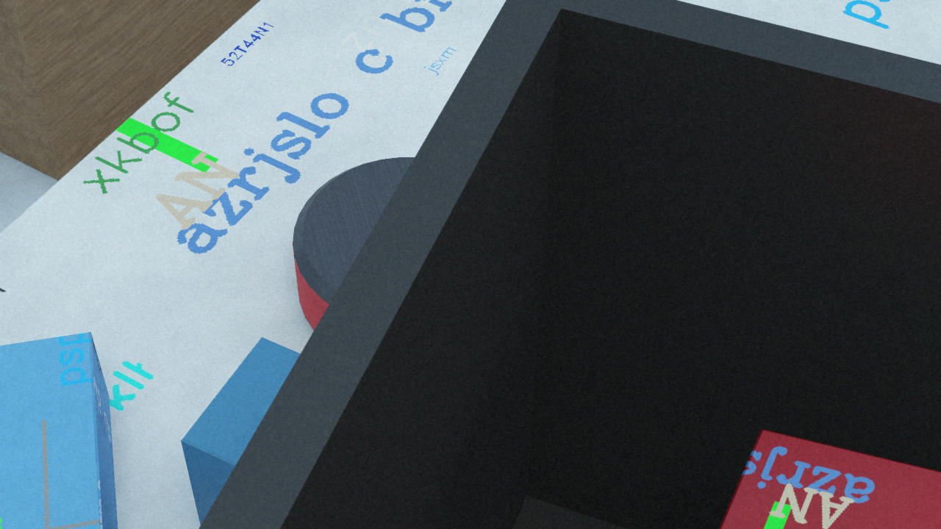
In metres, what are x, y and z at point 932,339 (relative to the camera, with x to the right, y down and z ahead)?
(0.123, 0.020, 0.403)

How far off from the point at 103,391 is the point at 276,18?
0.23 m

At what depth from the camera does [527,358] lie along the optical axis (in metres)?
0.46

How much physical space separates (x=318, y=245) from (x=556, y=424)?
0.410ft

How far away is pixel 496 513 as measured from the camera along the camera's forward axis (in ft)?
1.59

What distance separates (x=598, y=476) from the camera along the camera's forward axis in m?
0.51

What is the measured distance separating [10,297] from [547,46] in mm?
308

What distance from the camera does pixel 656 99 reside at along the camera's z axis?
0.38 m

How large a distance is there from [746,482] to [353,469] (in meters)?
0.10

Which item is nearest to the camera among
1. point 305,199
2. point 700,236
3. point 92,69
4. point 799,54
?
point 799,54

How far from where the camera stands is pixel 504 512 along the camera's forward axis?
1.633 ft

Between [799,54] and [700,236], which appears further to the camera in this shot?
[700,236]

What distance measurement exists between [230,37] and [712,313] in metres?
0.34

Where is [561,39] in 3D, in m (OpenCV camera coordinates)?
(0.022, -0.056, 0.376)

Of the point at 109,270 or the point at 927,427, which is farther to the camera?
the point at 109,270

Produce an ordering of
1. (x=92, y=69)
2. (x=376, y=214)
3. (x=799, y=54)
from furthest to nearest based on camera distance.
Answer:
1. (x=92, y=69)
2. (x=376, y=214)
3. (x=799, y=54)

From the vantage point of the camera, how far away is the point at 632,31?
36.6 centimetres

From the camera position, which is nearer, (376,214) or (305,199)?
(376,214)

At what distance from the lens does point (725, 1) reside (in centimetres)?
71.7

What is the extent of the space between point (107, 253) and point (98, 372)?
84mm

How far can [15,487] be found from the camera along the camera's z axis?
1.604ft

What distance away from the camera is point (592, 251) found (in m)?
0.43

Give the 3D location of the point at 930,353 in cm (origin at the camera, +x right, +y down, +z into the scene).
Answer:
(12.3, 2.4, 40.7)
